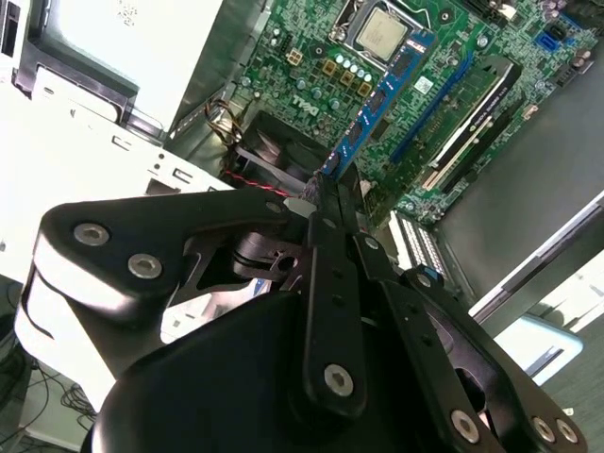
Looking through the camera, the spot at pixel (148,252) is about 3.0 inches away.
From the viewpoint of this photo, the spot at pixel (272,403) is 2.5 inches away.
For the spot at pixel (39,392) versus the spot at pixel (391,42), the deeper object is the spot at pixel (39,392).
